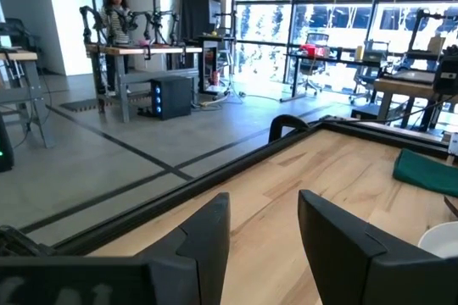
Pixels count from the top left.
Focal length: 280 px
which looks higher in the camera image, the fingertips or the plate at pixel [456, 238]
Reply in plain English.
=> The fingertips are higher in the camera image.
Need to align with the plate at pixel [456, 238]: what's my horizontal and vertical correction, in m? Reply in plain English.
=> Move 0.274 m to the right and 0.167 m down to align with the plate.
